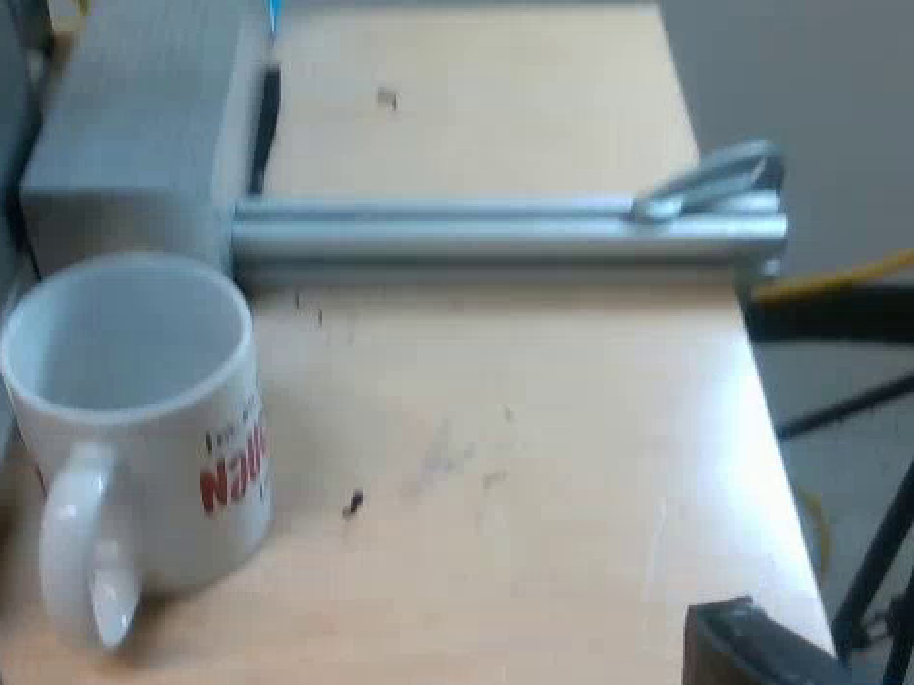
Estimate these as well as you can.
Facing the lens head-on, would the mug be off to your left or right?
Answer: right
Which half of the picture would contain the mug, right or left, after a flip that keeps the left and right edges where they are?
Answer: left
